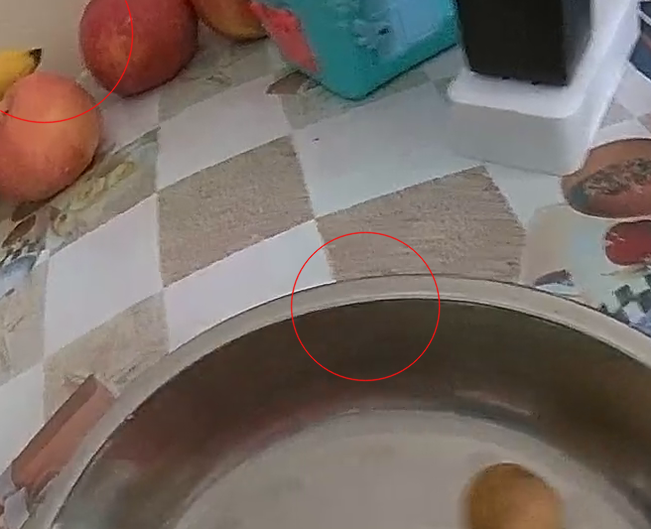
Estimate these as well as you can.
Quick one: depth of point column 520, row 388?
around 15.6 centimeters
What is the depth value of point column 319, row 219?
around 23.6 centimeters
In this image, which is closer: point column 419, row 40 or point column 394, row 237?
point column 394, row 237
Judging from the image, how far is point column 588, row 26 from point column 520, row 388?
around 13.7 centimeters
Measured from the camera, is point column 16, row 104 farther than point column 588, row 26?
yes
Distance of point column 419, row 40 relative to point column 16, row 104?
around 20.7 centimeters
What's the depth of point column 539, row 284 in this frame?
around 18.7 centimeters
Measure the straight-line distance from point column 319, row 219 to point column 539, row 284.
around 8.8 centimeters
